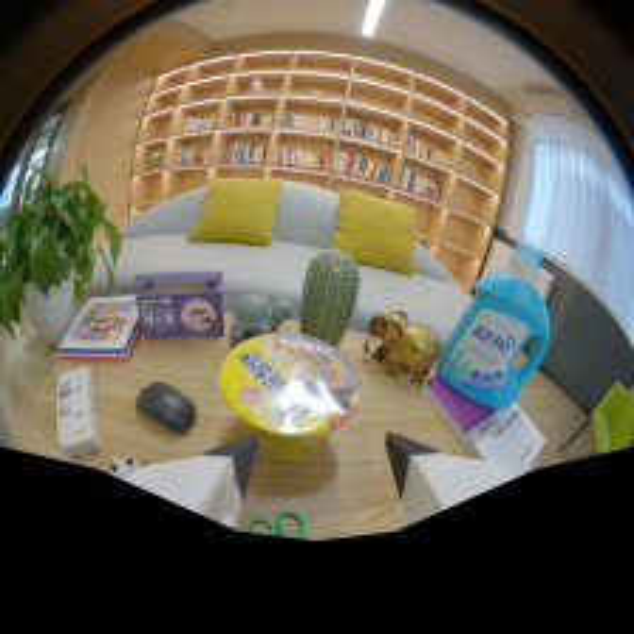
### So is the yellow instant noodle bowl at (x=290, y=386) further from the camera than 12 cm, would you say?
Yes.

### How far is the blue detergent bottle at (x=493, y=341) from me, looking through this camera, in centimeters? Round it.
30

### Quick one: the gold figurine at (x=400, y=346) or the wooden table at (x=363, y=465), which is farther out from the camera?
gold figurine

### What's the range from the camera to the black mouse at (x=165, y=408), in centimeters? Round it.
25

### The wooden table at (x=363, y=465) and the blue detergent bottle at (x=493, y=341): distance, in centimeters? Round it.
26

